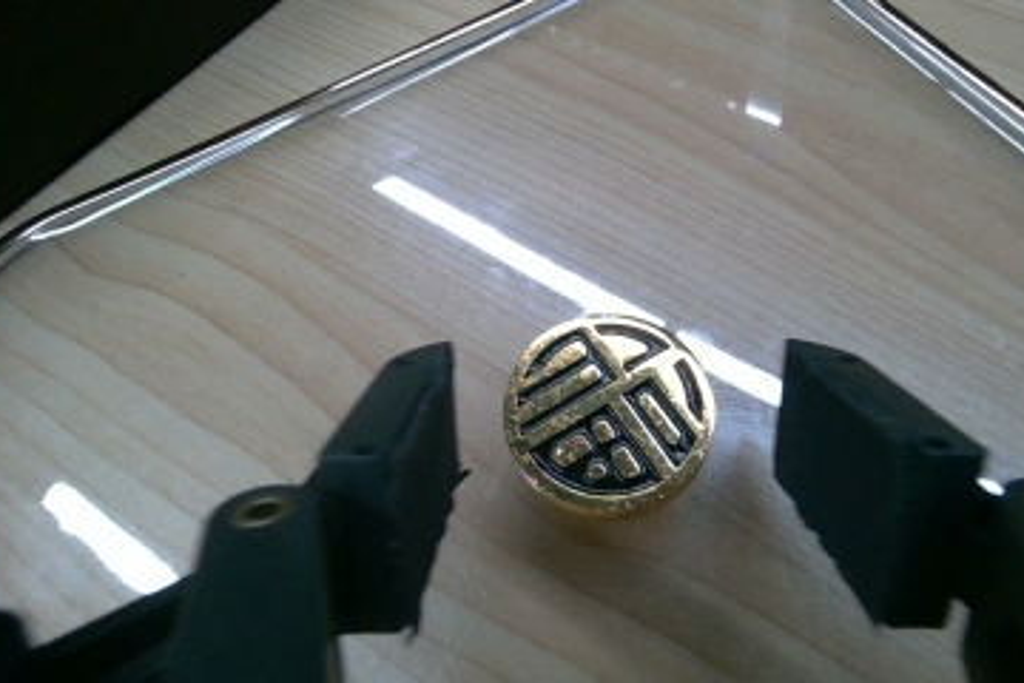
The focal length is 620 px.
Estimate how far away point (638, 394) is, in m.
0.097
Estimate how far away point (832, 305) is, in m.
0.134
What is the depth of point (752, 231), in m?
0.143
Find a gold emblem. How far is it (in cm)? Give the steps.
Pixel: (610, 411)
Edges: (507, 416), (712, 416)
Size in the image = 712 - 507 = 205 px
Real size: about 3.2 cm
Depth = focal length * real size / size in the image = 620 * 3.2 / 205 = 9.7 cm
